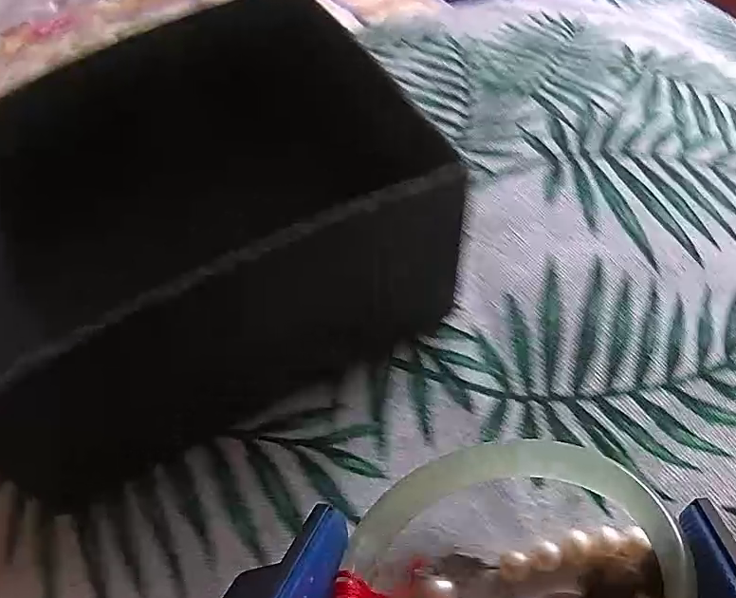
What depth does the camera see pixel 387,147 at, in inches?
6.1 in
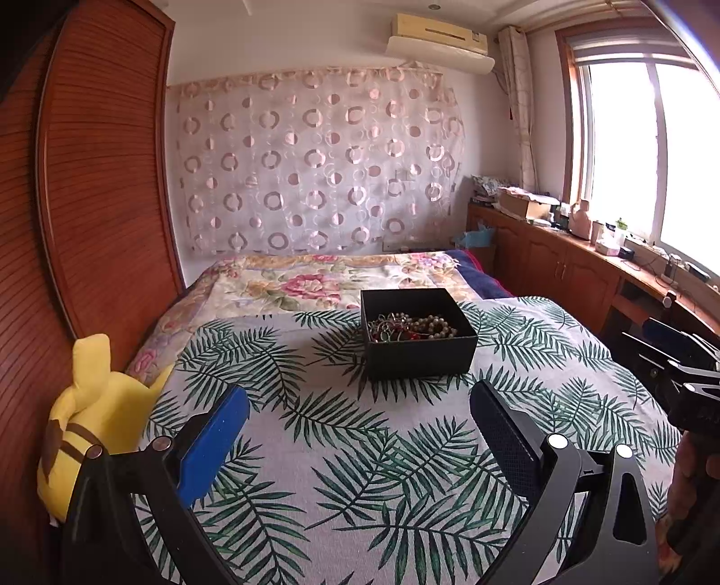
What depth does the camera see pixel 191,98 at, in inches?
53.9 in
